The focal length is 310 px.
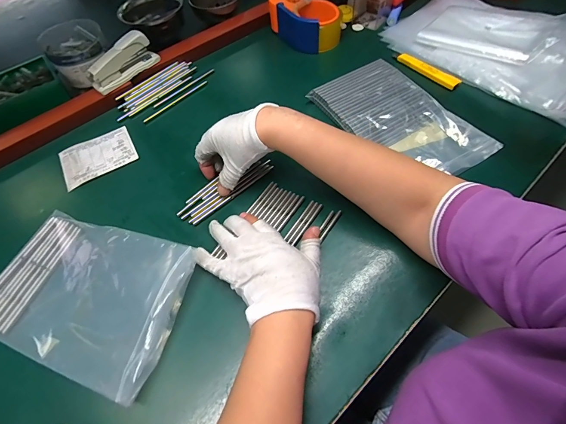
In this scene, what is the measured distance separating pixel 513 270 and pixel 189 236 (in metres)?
0.327

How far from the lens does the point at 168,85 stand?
54.1cm

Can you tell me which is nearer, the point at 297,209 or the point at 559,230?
the point at 559,230

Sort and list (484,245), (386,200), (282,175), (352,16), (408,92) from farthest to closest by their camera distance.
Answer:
1. (352,16)
2. (408,92)
3. (282,175)
4. (386,200)
5. (484,245)

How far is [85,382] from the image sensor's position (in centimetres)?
29.0

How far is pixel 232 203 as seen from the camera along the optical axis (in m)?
0.408

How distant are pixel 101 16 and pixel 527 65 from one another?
0.986 meters

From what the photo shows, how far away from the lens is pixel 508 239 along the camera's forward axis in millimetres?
243

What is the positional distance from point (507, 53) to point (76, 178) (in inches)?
27.16

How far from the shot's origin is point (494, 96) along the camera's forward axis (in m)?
0.475

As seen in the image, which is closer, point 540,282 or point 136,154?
point 540,282

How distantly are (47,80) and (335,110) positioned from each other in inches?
19.19

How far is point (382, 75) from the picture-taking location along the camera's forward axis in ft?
1.603

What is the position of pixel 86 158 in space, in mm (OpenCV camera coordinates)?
(-306, -83, 462)

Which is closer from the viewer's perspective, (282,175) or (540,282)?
(540,282)

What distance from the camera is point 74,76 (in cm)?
50.0

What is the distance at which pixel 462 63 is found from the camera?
0.507 m

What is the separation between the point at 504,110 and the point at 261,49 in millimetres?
439

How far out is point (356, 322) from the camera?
32.1cm

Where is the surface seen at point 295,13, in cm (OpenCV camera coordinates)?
(2.2, -36.1, 54.5)

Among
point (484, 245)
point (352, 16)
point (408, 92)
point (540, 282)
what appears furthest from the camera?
point (352, 16)

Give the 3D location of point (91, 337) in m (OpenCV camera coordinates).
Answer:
(-0.198, 0.130, 0.313)

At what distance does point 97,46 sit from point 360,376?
604 millimetres
